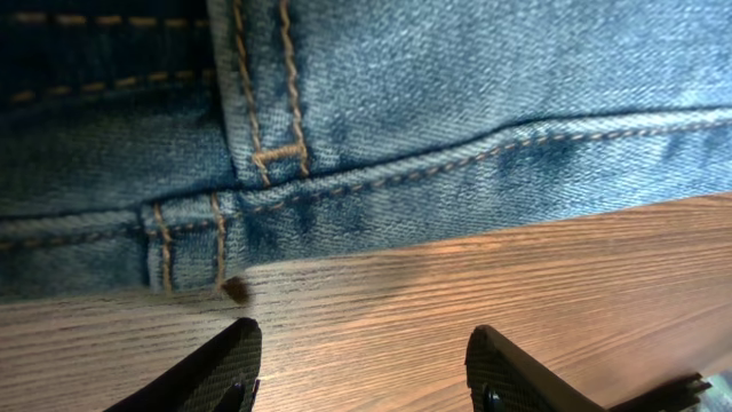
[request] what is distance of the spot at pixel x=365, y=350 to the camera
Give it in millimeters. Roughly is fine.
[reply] Approx. 135 mm
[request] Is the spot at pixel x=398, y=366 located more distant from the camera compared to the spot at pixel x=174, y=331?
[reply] Yep
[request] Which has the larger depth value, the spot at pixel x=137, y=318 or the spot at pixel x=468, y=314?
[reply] The spot at pixel x=468, y=314
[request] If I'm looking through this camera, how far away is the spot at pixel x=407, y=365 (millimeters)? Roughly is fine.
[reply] Approx. 157 mm
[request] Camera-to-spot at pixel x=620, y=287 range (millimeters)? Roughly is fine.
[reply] Approx. 188 mm
